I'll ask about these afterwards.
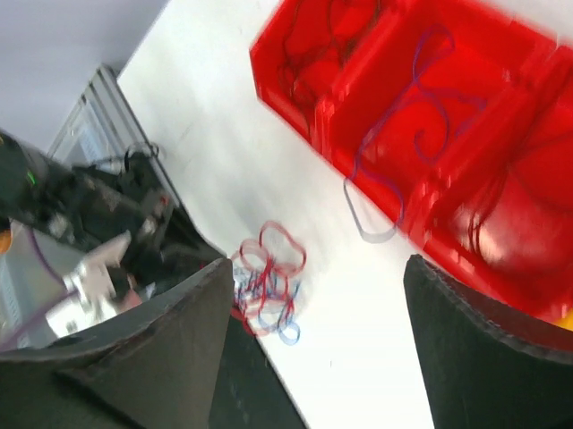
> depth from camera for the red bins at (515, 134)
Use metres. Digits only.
0.284
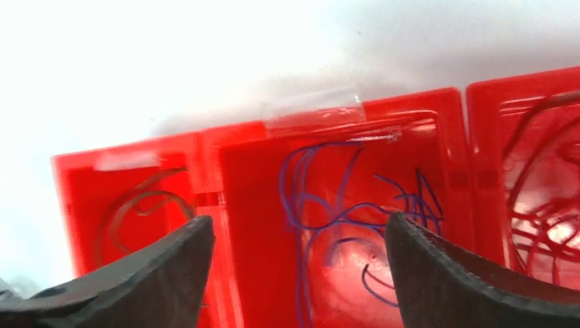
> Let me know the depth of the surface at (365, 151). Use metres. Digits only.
0.216
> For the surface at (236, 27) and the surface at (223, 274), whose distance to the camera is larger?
surface at (236, 27)
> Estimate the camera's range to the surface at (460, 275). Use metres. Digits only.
0.080
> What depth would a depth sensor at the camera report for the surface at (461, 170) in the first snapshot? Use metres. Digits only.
0.268
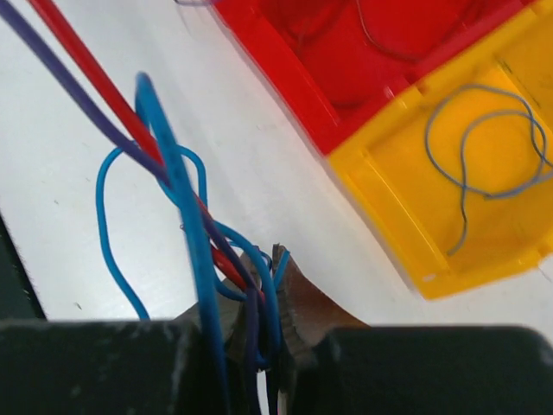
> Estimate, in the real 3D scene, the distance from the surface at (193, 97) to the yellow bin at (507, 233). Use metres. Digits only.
0.245
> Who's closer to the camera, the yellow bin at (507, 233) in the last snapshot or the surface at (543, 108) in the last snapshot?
yellow bin at (507, 233) in the last snapshot
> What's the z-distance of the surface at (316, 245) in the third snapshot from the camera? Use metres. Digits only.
0.283
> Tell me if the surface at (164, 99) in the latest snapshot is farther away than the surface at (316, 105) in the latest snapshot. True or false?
True
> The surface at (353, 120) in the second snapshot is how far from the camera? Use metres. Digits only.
0.146
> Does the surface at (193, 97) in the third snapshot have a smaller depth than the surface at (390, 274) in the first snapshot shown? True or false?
True
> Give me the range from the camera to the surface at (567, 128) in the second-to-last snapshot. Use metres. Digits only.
0.170
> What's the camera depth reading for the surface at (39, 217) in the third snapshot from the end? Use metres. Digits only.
0.296
